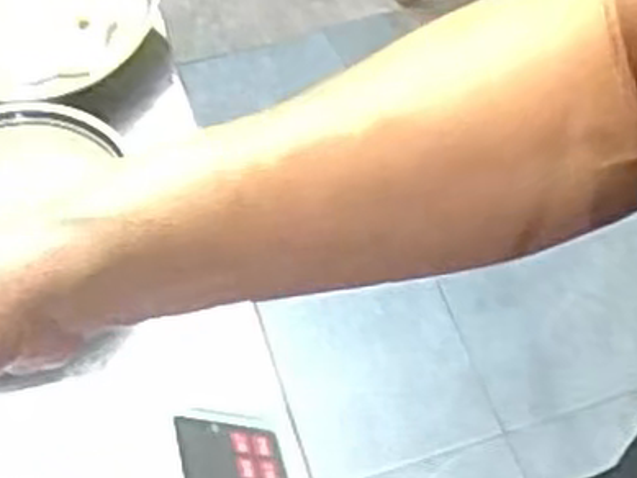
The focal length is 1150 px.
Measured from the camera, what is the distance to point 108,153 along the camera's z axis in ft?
2.945

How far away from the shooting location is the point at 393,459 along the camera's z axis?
1.595 meters

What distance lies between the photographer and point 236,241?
0.428 metres

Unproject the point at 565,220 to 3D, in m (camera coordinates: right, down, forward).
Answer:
(0.099, -0.008, 0.459)

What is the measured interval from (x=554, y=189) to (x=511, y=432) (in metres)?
1.226

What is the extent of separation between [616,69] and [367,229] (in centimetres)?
11.2

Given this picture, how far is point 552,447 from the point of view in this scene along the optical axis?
63.88 inches

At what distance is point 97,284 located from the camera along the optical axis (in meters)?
0.414

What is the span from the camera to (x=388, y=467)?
1594 mm

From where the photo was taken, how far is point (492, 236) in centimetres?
45.7

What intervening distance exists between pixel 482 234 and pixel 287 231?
0.080 m

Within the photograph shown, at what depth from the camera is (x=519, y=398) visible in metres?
1.613

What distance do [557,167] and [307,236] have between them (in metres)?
0.099

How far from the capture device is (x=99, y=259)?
409mm

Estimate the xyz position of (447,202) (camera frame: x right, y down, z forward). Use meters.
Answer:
(0.050, -0.014, 0.441)

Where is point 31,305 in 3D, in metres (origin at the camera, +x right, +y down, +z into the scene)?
(-0.100, 0.023, 0.405)

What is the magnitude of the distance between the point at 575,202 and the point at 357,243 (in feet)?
0.288
